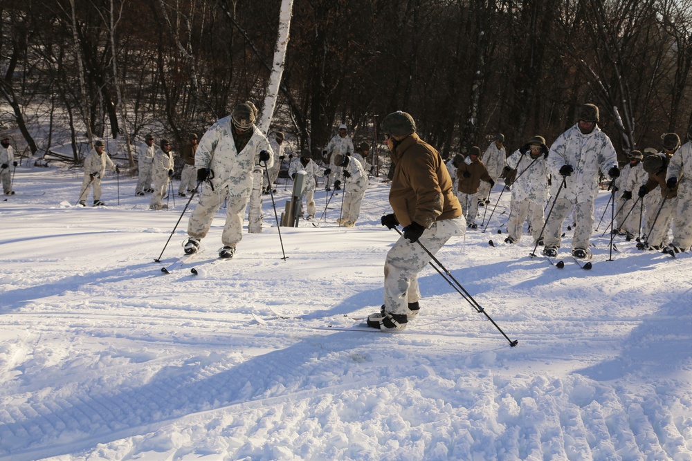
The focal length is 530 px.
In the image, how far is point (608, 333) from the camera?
14.4 ft

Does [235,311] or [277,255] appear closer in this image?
[235,311]

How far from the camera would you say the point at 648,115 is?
22.4 meters

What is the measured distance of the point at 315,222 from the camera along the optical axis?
13977 millimetres

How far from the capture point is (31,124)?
24516 mm

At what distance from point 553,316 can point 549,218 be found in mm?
2807

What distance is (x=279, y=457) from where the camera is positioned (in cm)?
260

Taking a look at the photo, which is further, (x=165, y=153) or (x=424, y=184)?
(x=165, y=153)

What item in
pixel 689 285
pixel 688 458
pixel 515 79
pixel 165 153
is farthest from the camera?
pixel 515 79

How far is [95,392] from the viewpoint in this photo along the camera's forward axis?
10.3ft

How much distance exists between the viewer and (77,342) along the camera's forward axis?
3.81 meters

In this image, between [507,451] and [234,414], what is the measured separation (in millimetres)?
1463

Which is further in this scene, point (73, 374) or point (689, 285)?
point (689, 285)

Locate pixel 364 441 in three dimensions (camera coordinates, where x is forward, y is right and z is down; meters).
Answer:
(2.75, 0.09, 1.09)

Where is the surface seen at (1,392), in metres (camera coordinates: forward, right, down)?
(3.09, -1.99, 0.94)

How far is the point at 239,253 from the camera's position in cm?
661

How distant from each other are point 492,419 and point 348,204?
9945mm

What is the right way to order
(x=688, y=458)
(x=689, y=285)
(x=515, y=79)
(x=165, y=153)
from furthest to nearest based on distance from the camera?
(x=515, y=79) > (x=165, y=153) > (x=689, y=285) > (x=688, y=458)

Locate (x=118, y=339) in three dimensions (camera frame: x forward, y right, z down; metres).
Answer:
(3.92, -1.67, 0.80)

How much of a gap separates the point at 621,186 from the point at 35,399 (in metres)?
12.7

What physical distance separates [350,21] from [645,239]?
49.1ft

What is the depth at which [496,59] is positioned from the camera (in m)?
22.8

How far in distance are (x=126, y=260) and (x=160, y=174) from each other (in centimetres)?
941
